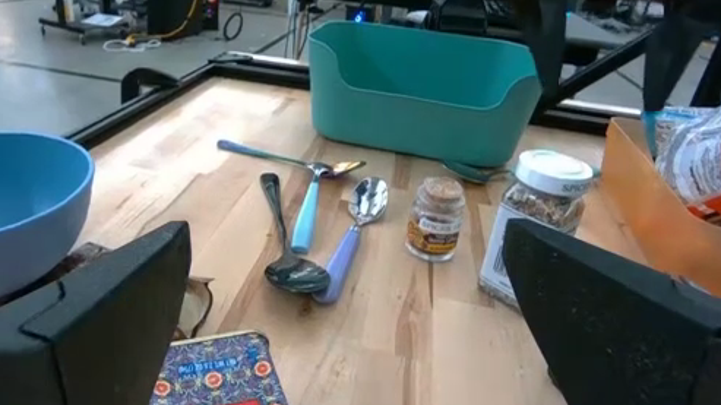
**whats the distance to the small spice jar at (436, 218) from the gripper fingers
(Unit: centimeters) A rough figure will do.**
26 centimeters.

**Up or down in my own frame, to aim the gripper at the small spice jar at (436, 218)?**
Down.

